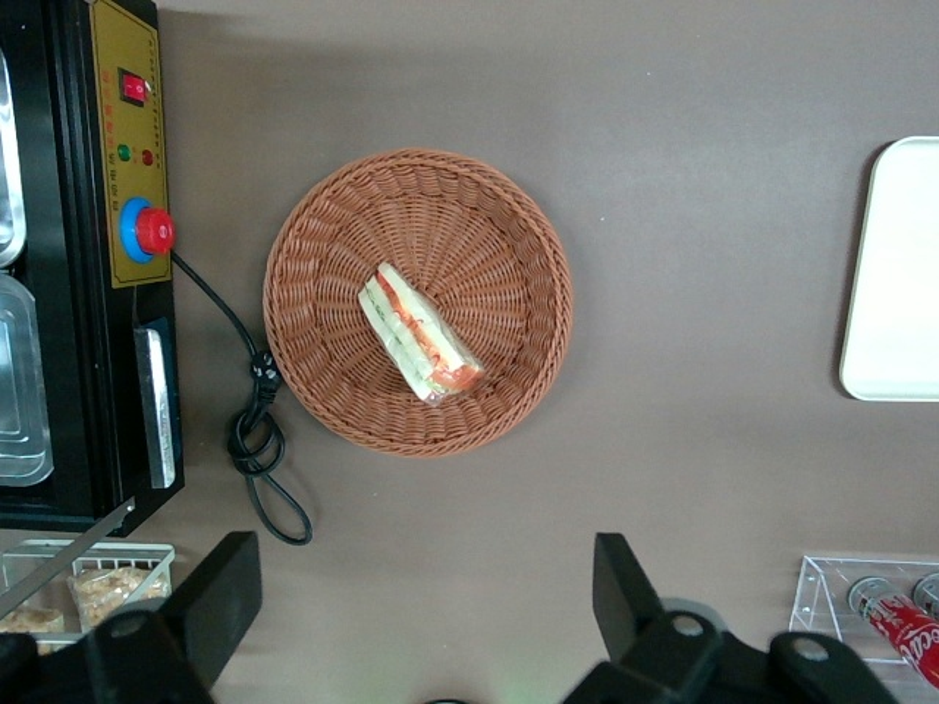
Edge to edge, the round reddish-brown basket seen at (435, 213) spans 290 millimeters.
